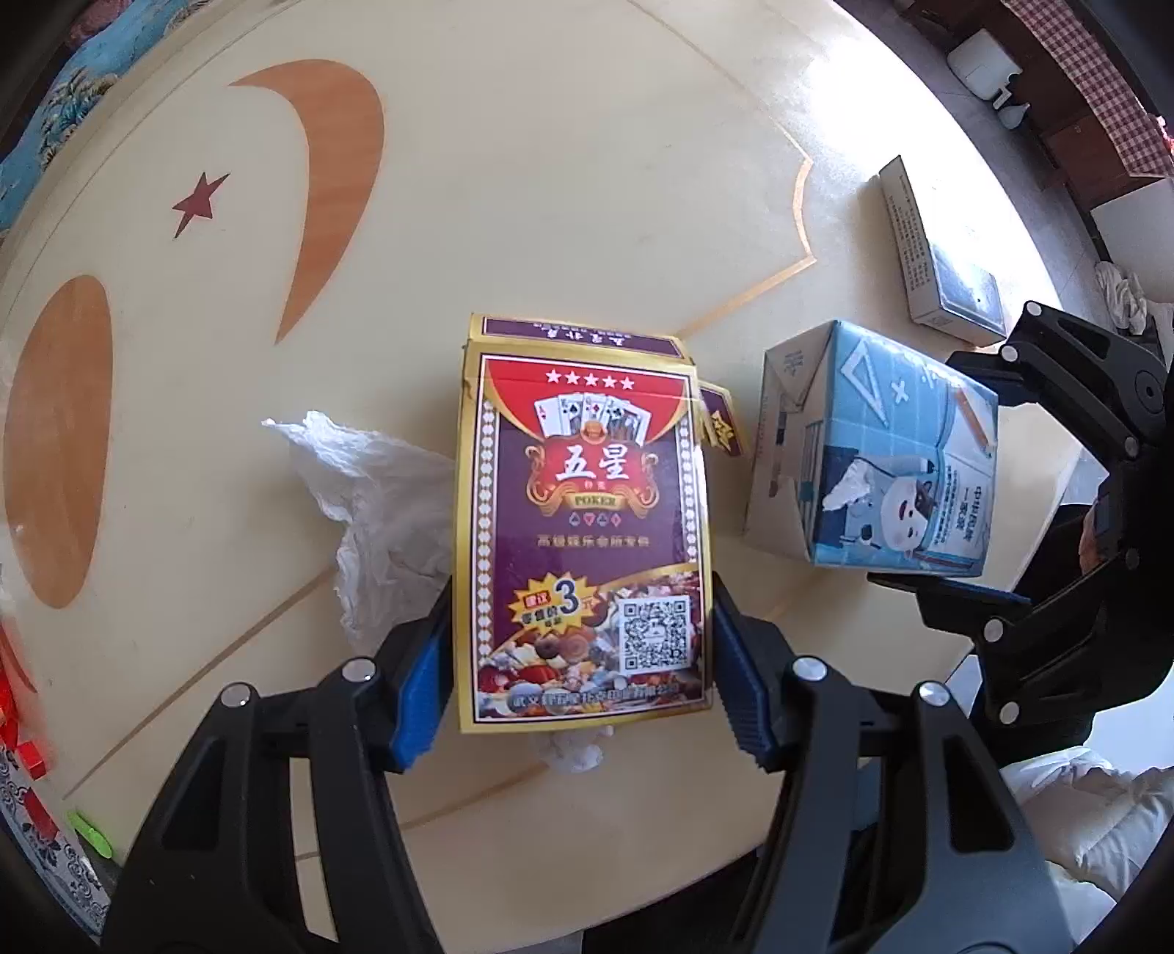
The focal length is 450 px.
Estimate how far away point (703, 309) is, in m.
0.145
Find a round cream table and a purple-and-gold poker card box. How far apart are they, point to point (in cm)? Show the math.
Round cream table: pixel (514, 184), depth ≈ 13.8 cm
Purple-and-gold poker card box: pixel (580, 528), depth ≈ 9.7 cm
Gap across the image ≈ 11.9 cm
Depth gap = 13.8 - 9.7 = 4.1 cm
Distance = √(gap across the image² + depth gap²) = √(11.9² + 4.1²) = 12.6 cm
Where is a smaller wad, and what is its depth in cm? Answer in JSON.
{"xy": [575, 753], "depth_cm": 11.5}
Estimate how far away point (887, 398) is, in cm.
9.8
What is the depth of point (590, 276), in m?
0.141
